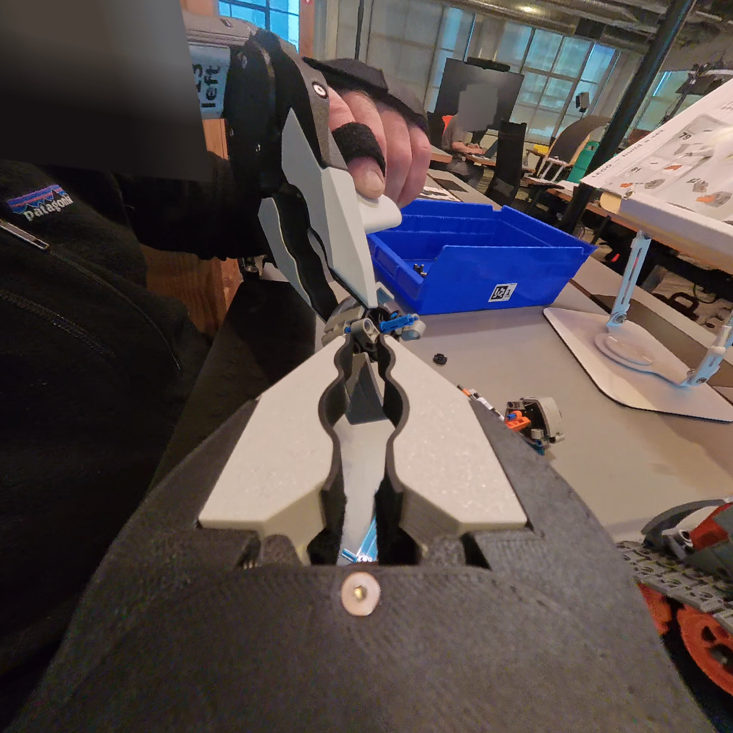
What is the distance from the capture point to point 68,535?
175 mm

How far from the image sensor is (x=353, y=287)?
15.3cm

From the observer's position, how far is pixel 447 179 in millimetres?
1575

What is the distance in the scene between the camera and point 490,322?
47.6 cm

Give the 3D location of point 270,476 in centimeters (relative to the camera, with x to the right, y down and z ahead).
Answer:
(-2.1, 2.4, 7.1)

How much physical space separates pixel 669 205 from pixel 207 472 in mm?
514

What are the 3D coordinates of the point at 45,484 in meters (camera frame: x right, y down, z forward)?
(-0.163, 0.060, 0.165)

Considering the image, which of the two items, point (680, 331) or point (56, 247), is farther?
point (680, 331)

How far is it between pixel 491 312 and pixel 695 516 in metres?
0.323

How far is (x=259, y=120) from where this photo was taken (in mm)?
176

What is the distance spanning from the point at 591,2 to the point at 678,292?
218.72 inches

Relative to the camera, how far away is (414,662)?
4.3cm

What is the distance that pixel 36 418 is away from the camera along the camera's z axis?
0.165 meters

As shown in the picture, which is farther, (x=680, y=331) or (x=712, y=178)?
(x=680, y=331)

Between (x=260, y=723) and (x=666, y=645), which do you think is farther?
(x=666, y=645)

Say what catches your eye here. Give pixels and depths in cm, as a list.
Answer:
- grey round-holed connector [364,331]: 14.5 cm
- orange-wheeled model [712,632]: 15.2 cm
- white stand [649,358]: 44.5 cm
- blue bin [481,265]: 42.8 cm
- grey-orange subassembly [531,421]: 29.4 cm
- black stud [439,358]: 38.1 cm

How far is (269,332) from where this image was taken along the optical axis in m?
0.341

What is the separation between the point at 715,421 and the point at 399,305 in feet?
1.284
